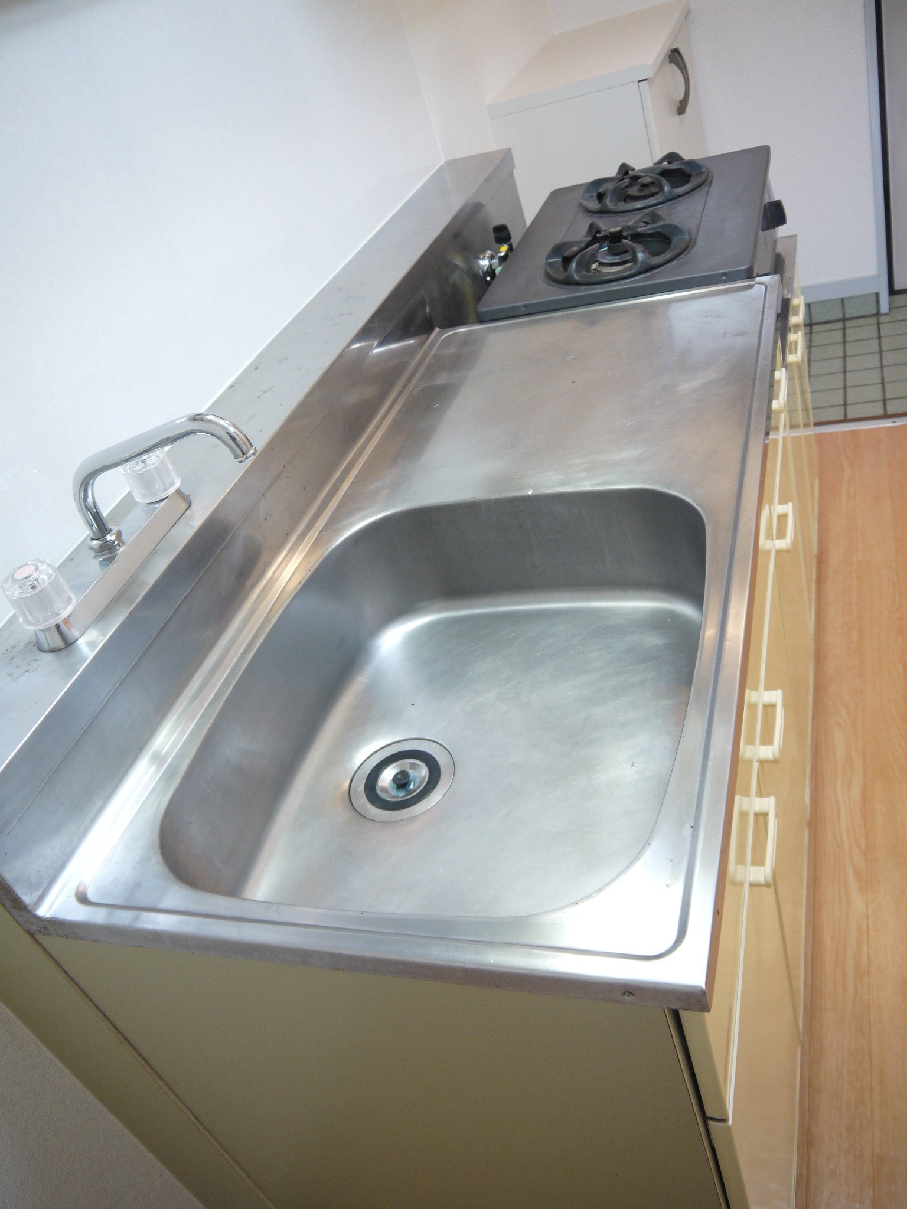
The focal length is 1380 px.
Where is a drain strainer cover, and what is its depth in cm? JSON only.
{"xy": [401, 780], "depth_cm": 133.8}
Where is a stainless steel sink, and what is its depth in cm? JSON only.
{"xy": [475, 683], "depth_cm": 143.7}
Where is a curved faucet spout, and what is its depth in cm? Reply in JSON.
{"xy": [138, 450], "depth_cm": 117.6}
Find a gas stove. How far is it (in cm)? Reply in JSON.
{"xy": [642, 236], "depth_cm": 188.4}
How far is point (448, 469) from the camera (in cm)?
150.9
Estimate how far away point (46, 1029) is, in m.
1.240
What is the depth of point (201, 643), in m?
1.320
